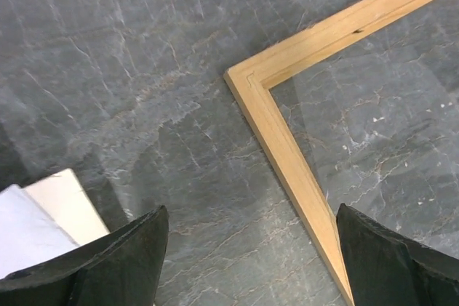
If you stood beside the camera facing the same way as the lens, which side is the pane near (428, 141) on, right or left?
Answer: right
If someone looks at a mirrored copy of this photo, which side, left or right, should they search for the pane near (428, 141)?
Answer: left
